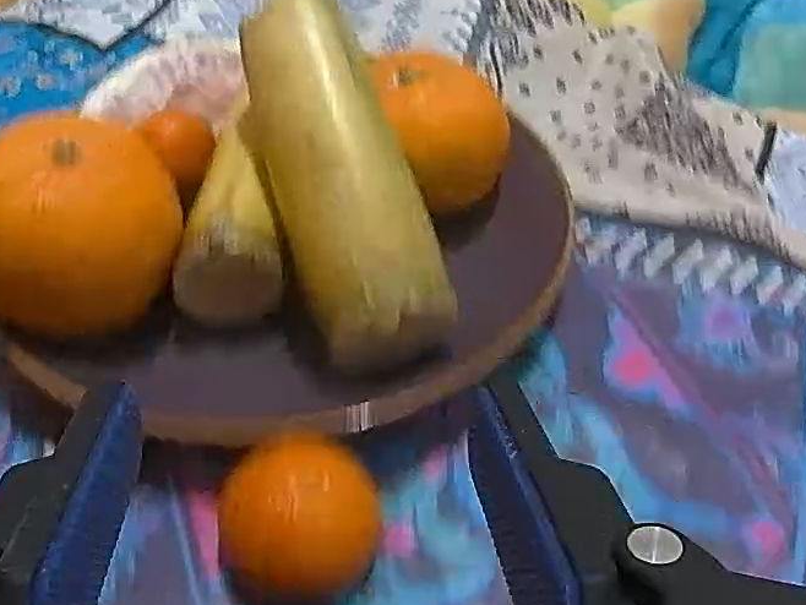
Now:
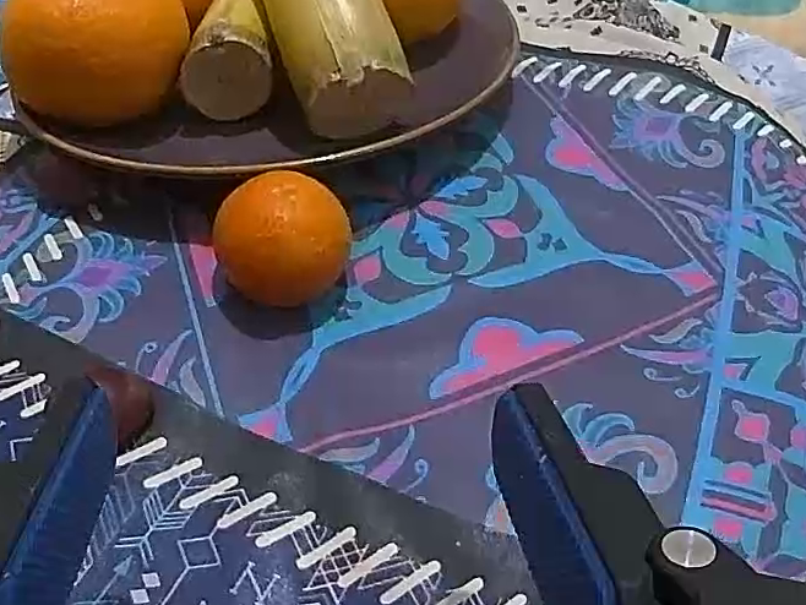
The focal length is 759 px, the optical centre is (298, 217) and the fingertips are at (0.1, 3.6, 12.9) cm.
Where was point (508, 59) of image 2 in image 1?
[565, 251]
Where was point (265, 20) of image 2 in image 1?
[274, 212]
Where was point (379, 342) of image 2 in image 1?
out of view
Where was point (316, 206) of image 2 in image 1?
[341, 491]
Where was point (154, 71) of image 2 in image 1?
[140, 285]
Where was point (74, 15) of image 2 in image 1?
[39, 222]
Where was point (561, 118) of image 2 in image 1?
[620, 313]
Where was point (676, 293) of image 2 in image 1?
[746, 553]
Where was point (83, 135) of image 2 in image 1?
[60, 352]
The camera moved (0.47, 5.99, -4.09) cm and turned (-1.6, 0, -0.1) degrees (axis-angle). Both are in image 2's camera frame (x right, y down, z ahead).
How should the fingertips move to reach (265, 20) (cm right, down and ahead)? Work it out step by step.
In image 1: (274, 212)
Lens distortion: small
Without the rotation = (274, 212) rotated by (1.6, 0, 0.1) degrees = (274, 191)
Disparity in y = 191 - 20 = 171 px
Pixels from centre = 191 - 217 = -26 px
Depth = (focal length × move down - pixels from centre × move ahead) / disparity = (759 × 5.99 - (-26) × (-4.09)) / 171 = (4546.41 - 106.34) / 171 = 4440.07 / 171 = 26.0 cm
Right of the camera ≈ -1.2 cm
Down from the camera ≈ -6.9 cm
From the fingertips = (right, down, depth) - fingertips = (-1.2, -6.9, 26.0) - (0.1, 3.6, 12.9) = (-1.3, -10.5, 13.1) cm
If I closed now, would that point be between the fingertips? no
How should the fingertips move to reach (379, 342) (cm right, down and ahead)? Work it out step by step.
In image 1: out of view, so can't triangulate
Depth ≈ 19.7 cm
Right of the camera = (x - centre x) × depth / focal length = (379 - 298) × 19.7 / 759 = 2.1 cm
Down from the camera = (y - centre y) × depth / focal length = (342 - 217) × 19.7 / 759 = 3.2 cm
From the fingertips = (right, down, depth) - fingertips = (2.1, 3.2, 19.7) - (0.1, 3.6, 12.9) = (2.0, -0.4, 6.8) cm
If I closed now, would that point be between the fingertips? no
